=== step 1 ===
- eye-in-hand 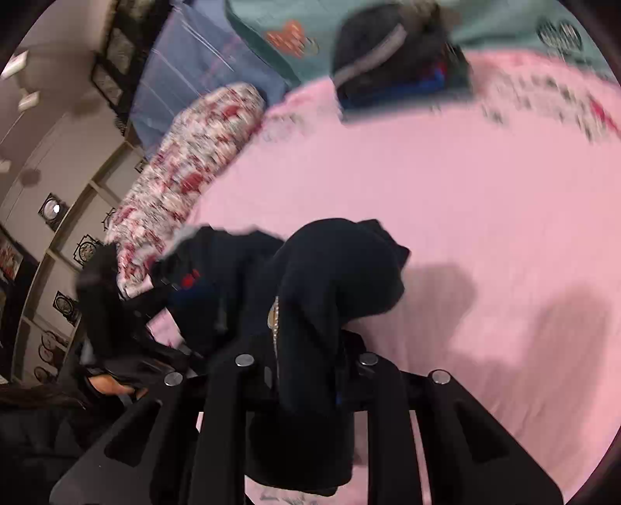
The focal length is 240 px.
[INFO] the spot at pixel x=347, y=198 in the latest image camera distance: 27 centimeters
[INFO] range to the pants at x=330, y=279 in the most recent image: 9 centimeters
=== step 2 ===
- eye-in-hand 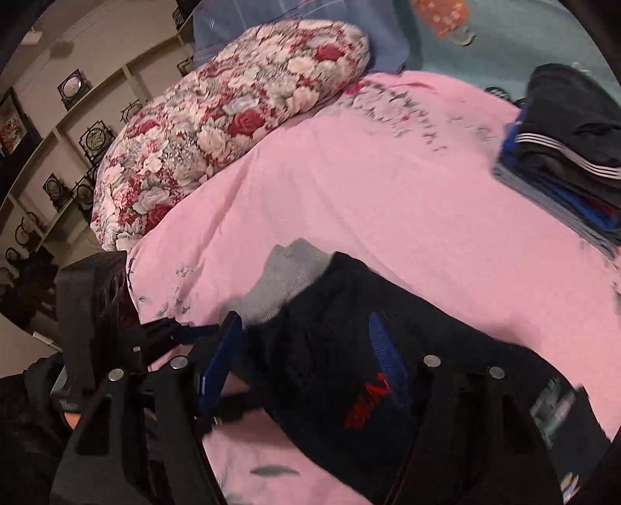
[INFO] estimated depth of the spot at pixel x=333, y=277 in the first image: 9 centimeters
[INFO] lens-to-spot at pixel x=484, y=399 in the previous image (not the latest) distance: 9 centimeters
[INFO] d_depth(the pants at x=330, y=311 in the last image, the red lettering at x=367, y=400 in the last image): 5 centimeters
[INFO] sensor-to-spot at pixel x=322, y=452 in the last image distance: 13 centimeters
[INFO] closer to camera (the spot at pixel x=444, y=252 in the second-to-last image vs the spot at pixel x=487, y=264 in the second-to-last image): The spot at pixel x=487, y=264 in the second-to-last image
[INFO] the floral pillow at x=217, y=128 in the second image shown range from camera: 40 centimeters
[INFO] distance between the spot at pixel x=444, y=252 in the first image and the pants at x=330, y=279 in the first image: 12 centimeters
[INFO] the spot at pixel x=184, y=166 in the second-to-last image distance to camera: 60 centimeters
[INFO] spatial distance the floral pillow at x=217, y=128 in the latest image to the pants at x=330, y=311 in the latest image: 40 centimeters
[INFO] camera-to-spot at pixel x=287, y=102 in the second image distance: 43 centimeters
